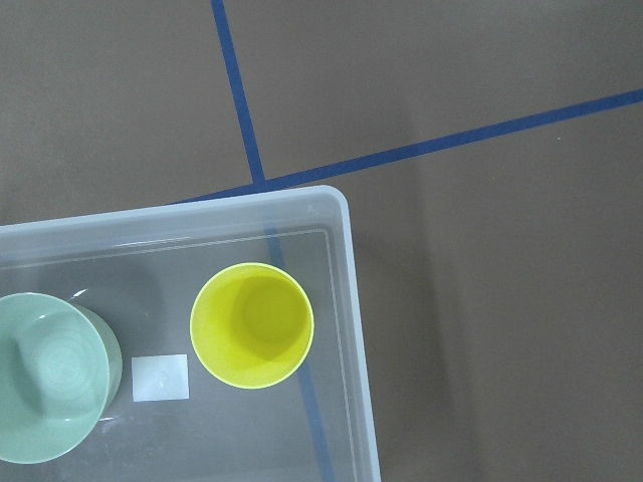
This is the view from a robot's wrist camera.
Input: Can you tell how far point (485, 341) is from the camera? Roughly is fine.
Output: 361 mm
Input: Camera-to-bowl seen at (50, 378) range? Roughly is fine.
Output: 371 mm
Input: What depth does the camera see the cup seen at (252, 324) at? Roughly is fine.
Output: 365 mm
